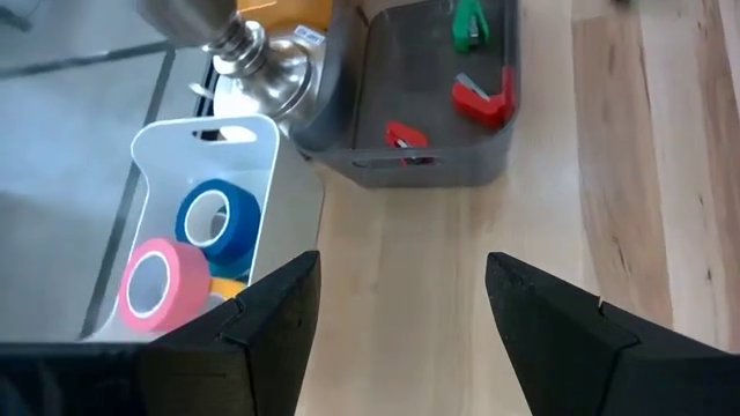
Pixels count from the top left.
Input: Is the tape narrower than a width of 7.6 cm?
Output: yes
Input: Which direction on screen, down or up, brings the tape to the white tray located at x=180, y=161?
Output: up
Input: Move the tape, not the camera: which way, horizontally, gets it centred in the image?
Output: right
